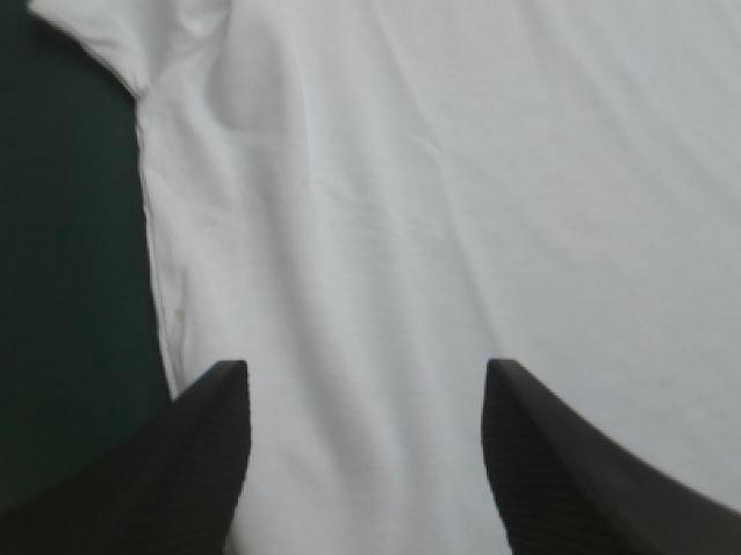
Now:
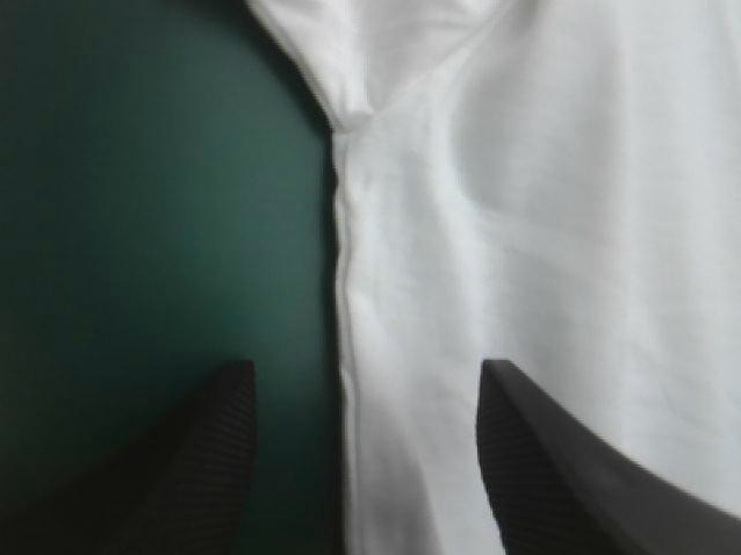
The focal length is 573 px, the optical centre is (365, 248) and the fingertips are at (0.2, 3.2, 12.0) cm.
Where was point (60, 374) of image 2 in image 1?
out of view
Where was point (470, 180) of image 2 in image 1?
[216, 115]
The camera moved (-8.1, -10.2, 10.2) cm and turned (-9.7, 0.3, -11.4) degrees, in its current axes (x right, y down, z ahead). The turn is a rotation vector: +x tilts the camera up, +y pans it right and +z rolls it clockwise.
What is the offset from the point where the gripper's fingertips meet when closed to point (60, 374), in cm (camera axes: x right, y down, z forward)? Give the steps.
Match in image 1: out of view, so can't triangulate
Depth ≈ 11.8 cm
Right of the camera = (x - centre x) * depth / focal length = (60 - 365) * 11.8 / 573 = -6.3 cm
Down from the camera = (y - centre y) * depth / focal length = (374 - 248) * 11.8 / 573 = 2.6 cm
Offset = (right, down, depth) - fingertips = (-6.3, 2.6, 11.8) - (0.2, 3.2, 12.0) = (-6.5, -0.6, -0.2) cm
If I closed now, would that point be between the fingertips? no
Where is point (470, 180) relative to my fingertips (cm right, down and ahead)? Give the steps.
Match in image 1: (216, 115)
Lens distortion: small
Without the rotation = (216, 115) rotated by (9.7, -0.3, 11.4) degrees = (245, -22)
Shift in x = 245 - 470 = -225 px
Pixels from centre = 245 - 365 = -120 px
Depth = (focal length * move right - pixels from centre * move ahead) / shift = (573 * (-8.1) - (-120) * 10.2) / (-225) = (-4641.3 - (-1224)) / (-225) = -3417.3 / (-225) = 15.2 cm
Right of the camera = (x - centre x) * depth / focal length = (470 - 365) * 15.2 / 573 = 2.8 cm
Down from the camera = (y - centre y) * depth / focal length = (180 - 248) * 15.2 / 573 = -1.8 cm
Offset = (right, down, depth) - fingertips = (2.8, -1.8, 15.2) - (0.2, 3.2, 12.0) = (2.6, -5.0, 3.2) cm
If I closed now, would that point be between the fingertips? no
